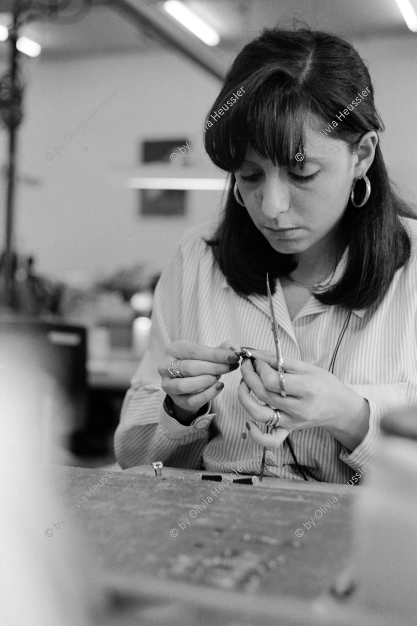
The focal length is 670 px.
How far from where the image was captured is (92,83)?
6.34 meters

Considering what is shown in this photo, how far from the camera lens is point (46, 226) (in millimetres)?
6477

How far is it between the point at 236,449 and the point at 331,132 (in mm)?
612

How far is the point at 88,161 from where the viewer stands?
6.30 m

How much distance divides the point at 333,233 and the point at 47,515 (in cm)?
90

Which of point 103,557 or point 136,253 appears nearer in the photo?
point 103,557

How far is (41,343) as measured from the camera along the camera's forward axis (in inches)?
99.9

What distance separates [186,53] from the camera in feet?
10.5

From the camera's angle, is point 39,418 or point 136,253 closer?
point 39,418

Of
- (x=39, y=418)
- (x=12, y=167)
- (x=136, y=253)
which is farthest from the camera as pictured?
(x=136, y=253)

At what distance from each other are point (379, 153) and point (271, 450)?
62 cm

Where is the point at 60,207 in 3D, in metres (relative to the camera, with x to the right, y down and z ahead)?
(-1.40, -0.99, 6.37)

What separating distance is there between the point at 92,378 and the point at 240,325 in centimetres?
188

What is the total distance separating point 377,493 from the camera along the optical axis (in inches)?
18.4

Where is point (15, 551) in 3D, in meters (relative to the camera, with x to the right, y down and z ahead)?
(-0.18, 0.22, 0.62)

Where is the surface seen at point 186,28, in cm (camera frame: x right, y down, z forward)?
(-10, -133, 317)

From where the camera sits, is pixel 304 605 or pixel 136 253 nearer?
pixel 304 605

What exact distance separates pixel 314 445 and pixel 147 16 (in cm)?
207

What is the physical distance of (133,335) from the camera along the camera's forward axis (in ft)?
12.9

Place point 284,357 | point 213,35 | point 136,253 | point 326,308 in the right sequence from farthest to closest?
1. point 136,253
2. point 213,35
3. point 326,308
4. point 284,357

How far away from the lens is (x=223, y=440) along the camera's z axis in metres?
1.32

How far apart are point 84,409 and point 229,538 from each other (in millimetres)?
2295

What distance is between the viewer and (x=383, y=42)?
17.6 feet
